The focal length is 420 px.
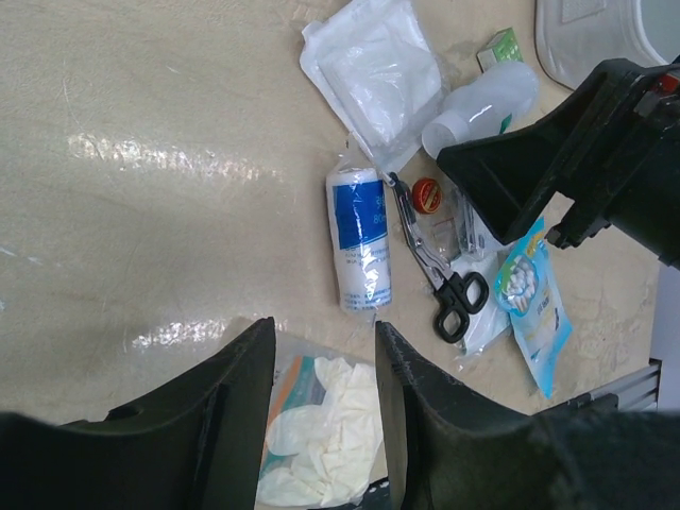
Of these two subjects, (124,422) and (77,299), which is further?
(77,299)

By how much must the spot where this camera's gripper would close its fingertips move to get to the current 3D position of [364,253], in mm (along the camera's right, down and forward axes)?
(19, -27, 90)

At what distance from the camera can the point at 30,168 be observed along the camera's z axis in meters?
0.16

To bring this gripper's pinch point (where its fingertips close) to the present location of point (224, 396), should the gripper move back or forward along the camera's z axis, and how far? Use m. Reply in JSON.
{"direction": "back", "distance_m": 0.066}

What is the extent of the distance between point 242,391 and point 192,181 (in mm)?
138

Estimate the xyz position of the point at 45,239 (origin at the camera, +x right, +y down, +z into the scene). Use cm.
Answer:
(-12.4, -0.8, 16.8)

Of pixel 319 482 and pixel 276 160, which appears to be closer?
pixel 276 160

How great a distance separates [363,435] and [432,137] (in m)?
0.20

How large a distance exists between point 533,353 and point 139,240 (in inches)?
14.39

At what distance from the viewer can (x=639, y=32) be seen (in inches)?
12.66

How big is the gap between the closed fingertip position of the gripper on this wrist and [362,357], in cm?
14.1

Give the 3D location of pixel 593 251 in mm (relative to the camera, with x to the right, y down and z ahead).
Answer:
(297, -9, 495)

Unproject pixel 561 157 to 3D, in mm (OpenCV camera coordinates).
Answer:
(100, -47, 191)

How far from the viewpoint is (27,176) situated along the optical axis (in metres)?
0.16

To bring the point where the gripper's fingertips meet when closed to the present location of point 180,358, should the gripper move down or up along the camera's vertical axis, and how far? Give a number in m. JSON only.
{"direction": "down", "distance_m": 0.026}

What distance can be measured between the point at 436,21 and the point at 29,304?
0.988ft

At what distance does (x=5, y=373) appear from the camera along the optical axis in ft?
0.54

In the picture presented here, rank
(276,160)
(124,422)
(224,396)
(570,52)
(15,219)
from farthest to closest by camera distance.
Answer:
(570,52)
(276,160)
(15,219)
(224,396)
(124,422)

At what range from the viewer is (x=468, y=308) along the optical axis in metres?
0.33

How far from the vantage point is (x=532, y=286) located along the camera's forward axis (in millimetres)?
377

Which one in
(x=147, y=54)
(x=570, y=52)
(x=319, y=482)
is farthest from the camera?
(x=570, y=52)

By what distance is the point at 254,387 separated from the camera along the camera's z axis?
0.354ft

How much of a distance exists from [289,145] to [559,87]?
0.32 meters

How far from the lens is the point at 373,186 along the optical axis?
23.5cm

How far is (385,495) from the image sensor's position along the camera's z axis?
0.985ft

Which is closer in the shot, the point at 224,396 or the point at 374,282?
the point at 224,396
